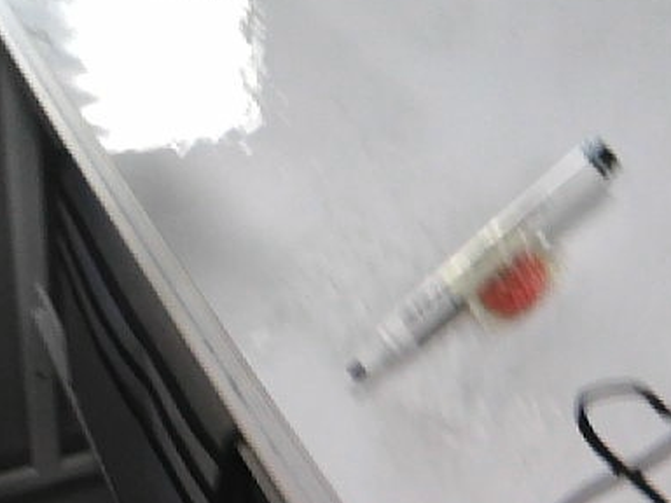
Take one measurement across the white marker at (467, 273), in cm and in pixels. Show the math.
Physical size ≈ 14.2 cm
Edges: (352, 374), (611, 150)
Size in the image = √((611 - 352)² + (374 - 150)²) = 342 px
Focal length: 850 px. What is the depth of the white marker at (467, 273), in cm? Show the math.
Distance = focal length · physical size / size in the image = 850 · 14.2 / 342 = 35.3 cm
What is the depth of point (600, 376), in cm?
31.1
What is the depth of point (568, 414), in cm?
31.2
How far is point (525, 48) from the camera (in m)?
0.383
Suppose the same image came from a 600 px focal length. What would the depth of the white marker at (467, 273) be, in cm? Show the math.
Distance = focal length · physical size / size in the image = 600 · 14.2 / 342 = 24.9 cm
